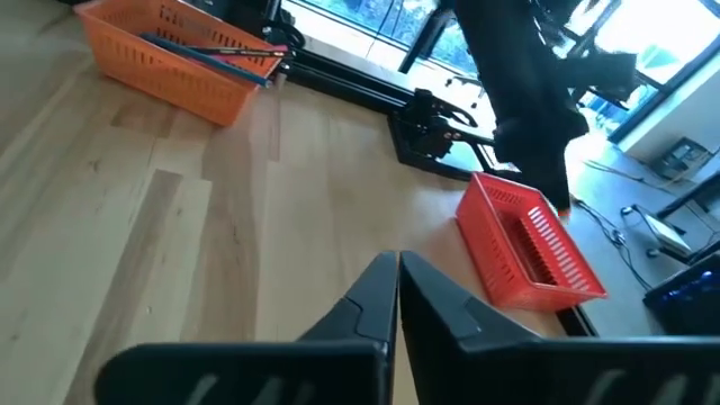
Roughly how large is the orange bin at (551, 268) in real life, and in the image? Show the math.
Actual span ≈ 15.9 cm
Opposite edges: (472, 179), (556, 310)
Span in the image = √((556 - 472)² + (310 - 179)²) = 156 px
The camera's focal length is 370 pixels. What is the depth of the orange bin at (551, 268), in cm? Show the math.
Distance from the camera = focal length × actual span / span in the image = 370 × 15.9 / 156 = 37.7 cm
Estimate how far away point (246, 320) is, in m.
0.239
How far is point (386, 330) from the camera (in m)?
0.062
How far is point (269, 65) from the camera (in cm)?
39.0
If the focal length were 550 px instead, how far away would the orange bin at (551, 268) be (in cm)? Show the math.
Distance from the camera = focal length × actual span / span in the image = 550 × 15.9 / 156 = 56.1 cm
